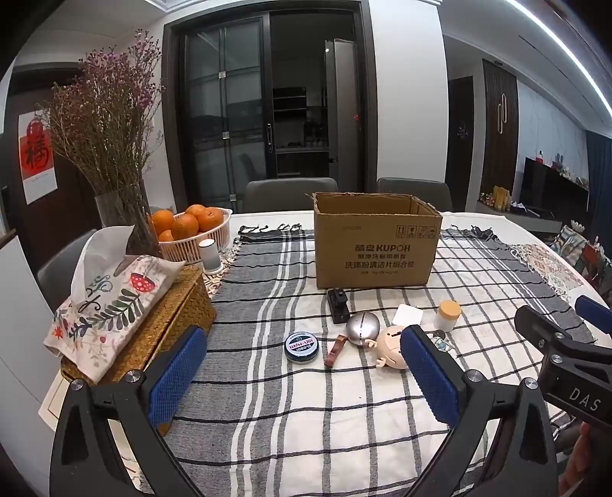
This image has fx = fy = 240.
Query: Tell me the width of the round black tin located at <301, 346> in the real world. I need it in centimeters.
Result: 5.0 centimeters
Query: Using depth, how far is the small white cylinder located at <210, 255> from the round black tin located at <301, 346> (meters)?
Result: 0.302 meters
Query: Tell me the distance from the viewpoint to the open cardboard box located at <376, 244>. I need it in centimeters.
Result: 39.1 centimeters
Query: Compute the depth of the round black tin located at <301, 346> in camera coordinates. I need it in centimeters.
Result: 30.9 centimeters
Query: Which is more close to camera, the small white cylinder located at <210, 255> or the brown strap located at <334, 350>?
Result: the brown strap
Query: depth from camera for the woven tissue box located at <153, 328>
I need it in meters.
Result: 0.236 meters
